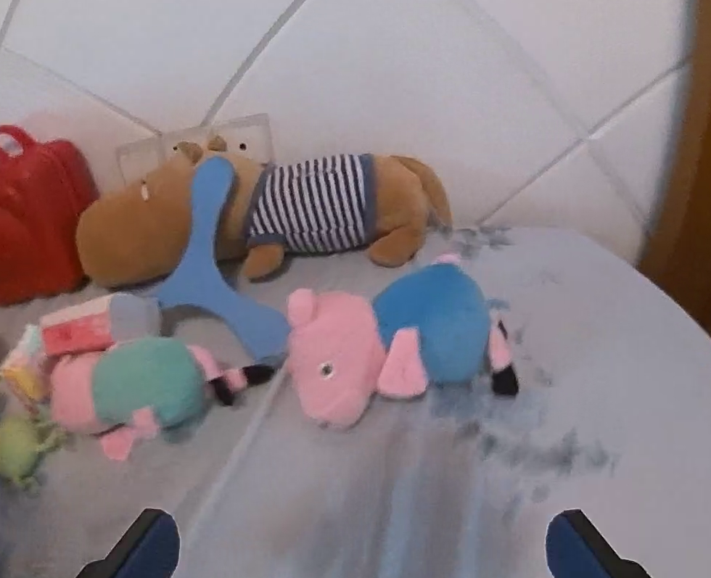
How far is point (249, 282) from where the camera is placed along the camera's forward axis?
1.820ft

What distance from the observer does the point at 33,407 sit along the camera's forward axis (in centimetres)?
38.2

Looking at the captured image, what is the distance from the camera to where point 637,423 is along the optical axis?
1.110 ft

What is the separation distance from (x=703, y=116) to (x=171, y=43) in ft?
2.35

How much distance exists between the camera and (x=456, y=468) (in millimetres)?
324

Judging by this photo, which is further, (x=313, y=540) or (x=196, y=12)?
(x=196, y=12)

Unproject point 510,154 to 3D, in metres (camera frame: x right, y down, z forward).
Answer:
(0.221, -0.204, 0.611)

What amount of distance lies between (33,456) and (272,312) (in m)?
0.30

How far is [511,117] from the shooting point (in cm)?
57.7

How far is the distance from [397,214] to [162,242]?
0.29 metres

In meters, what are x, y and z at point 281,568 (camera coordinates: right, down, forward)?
(-0.054, 0.193, 0.267)

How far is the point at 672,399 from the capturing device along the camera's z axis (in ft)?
1.17

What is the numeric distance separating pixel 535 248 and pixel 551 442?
0.32m

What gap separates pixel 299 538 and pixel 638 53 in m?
0.73

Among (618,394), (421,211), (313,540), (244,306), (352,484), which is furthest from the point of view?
(421,211)

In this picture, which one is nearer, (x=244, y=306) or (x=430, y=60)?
(x=244, y=306)

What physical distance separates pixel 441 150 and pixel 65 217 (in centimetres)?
54.4

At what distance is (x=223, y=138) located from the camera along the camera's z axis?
59.7cm

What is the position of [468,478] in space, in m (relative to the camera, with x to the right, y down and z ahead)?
(0.088, 0.144, 0.316)

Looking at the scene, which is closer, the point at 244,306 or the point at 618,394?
the point at 618,394

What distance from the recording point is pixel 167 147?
605 mm

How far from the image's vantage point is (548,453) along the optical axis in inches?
12.82

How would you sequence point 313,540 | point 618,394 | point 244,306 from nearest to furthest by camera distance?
point 313,540
point 618,394
point 244,306
